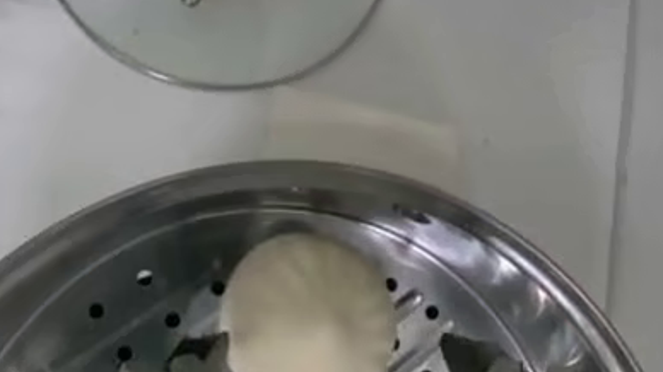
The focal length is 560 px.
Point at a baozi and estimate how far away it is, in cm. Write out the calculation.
Pixel: (305, 314)
Edge pixels: (221, 313), (395, 313)
Apparent span = 395 − 221 = 174 px
Physical span ≈ 7.2 cm
Depth = focal length × physical span ÷ apparent span = 560 × 7.2 ÷ 174 = 23.2 cm
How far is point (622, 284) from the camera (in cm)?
45.7
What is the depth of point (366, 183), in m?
0.200
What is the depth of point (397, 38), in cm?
46.5
